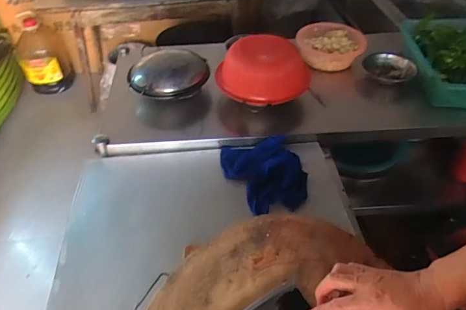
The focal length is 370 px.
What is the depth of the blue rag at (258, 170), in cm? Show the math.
Edge pixels: (223, 175), (307, 175)
Physical size ≈ 19.7 cm
Size in pixels = 307 − 223 = 84 px
Depth = focal length × physical size / size in pixels = 370 × 19.7 / 84 = 86.8 cm
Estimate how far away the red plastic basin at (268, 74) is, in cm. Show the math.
Edge pixels: (214, 72), (311, 72)
Physical size ≈ 26.4 cm
Size in pixels = 311 − 214 = 97 px
Depth = focal length × physical size / size in pixels = 370 × 26.4 / 97 = 100.7 cm
